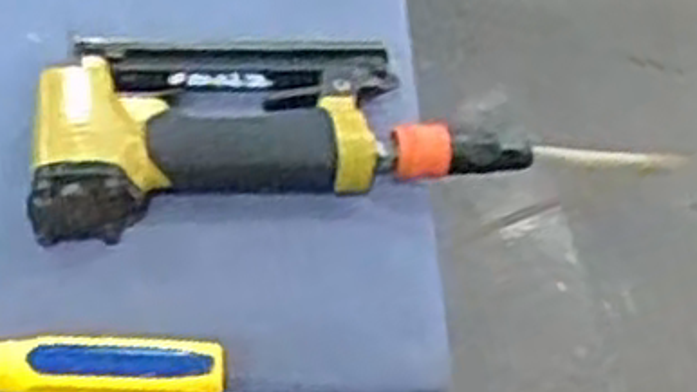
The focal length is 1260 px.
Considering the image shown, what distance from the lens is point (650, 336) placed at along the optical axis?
5.693 ft

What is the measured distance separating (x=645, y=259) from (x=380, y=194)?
1.21 metres

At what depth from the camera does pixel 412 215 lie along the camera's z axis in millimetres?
664

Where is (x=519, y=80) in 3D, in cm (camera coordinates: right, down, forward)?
(28.1, -19.1, 209.4)

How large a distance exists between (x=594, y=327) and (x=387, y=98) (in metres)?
1.06

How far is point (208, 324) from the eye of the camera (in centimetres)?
60.9

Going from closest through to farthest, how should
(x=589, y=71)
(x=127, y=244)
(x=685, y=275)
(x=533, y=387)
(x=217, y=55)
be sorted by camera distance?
(x=127, y=244), (x=217, y=55), (x=533, y=387), (x=685, y=275), (x=589, y=71)

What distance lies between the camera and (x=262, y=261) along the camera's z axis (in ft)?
2.08

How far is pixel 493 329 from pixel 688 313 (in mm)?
293

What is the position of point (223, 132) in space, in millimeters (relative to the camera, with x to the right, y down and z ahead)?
(-65, -33, 647)

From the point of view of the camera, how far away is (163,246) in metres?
0.62

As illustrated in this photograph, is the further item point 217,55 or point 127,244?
point 217,55

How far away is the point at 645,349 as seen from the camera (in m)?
1.72

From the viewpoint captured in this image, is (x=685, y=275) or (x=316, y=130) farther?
(x=685, y=275)

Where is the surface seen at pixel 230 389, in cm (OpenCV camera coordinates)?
(-5.4, 8.8, 57.9)

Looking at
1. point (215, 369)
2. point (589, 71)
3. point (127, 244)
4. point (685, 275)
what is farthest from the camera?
point (589, 71)

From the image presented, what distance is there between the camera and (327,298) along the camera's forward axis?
2.069ft

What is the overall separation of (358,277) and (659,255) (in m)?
1.25

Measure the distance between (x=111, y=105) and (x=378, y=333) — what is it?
0.18m

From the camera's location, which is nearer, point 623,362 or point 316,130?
point 316,130

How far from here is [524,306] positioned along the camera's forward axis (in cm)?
171.2

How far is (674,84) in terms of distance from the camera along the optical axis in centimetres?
215.7

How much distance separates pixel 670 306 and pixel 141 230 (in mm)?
1278
